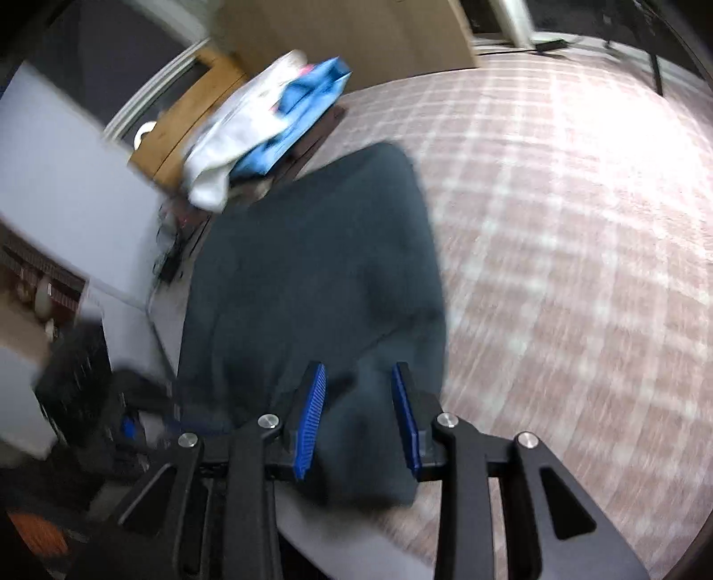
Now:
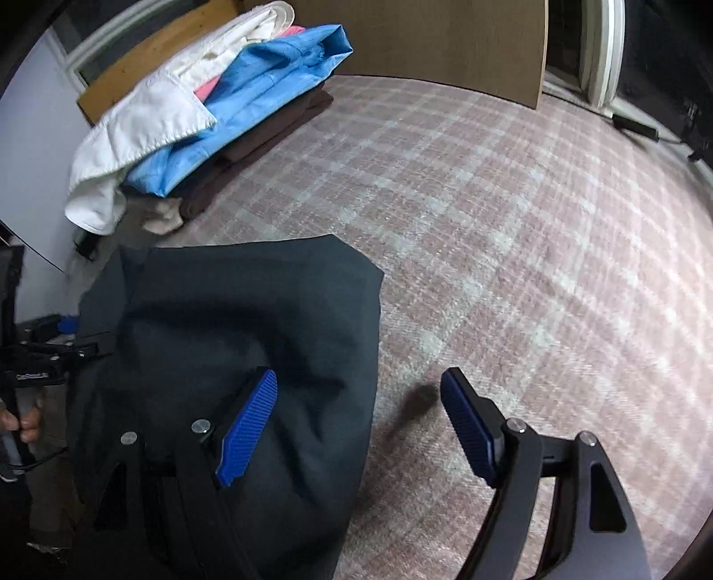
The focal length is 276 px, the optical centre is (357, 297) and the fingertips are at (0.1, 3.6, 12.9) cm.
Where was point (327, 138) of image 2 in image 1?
[354, 130]
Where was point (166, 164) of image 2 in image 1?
[262, 155]
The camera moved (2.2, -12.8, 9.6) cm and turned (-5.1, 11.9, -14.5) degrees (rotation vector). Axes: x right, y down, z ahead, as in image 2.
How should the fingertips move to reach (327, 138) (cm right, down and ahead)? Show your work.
In image 1: (354, 130)
Lens distortion: too large to triangulate
Depth by eye ~ 23.9 cm
Right of the camera ~ -3.0 cm
Down from the camera ~ -15.7 cm
From the fingertips = (right, down, depth) - fingertips = (-3.0, -15.7, 23.9) - (0.1, 3.6, 12.9) = (-3.1, -19.3, 11.0) cm
Between the fingers? no
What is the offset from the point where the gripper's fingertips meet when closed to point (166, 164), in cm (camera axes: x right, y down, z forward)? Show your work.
In image 1: (262, 155)
Lens distortion: too large to triangulate
Depth by eye ~ 15.2 cm
Right of the camera ~ -14.4 cm
Down from the camera ~ -10.0 cm
From the fingertips = (right, down, depth) - fingertips = (-14.4, -10.0, 15.2) - (0.1, 3.6, 12.9) = (-14.5, -13.6, 2.3) cm
Between the fingers? no
